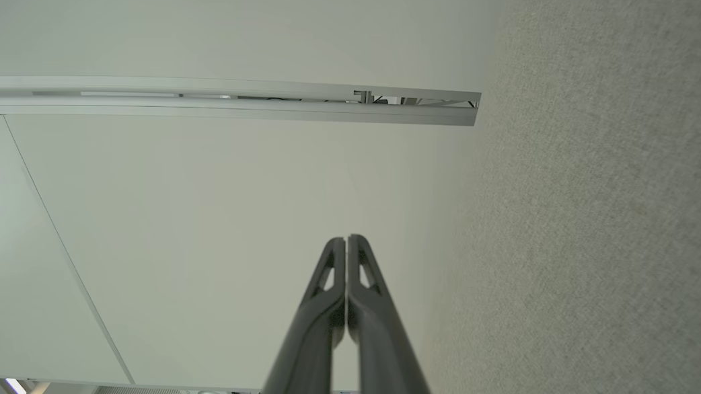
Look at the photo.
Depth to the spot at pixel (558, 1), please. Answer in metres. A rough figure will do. About 0.24 metres.
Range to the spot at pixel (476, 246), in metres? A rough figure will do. About 0.36 metres.
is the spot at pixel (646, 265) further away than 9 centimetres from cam Yes.
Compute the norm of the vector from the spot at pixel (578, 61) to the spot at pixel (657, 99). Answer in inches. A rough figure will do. About 3 inches.
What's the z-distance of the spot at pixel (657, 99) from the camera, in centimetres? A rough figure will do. About 15 centimetres.
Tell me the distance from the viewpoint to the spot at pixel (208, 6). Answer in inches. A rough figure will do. About 21 inches.
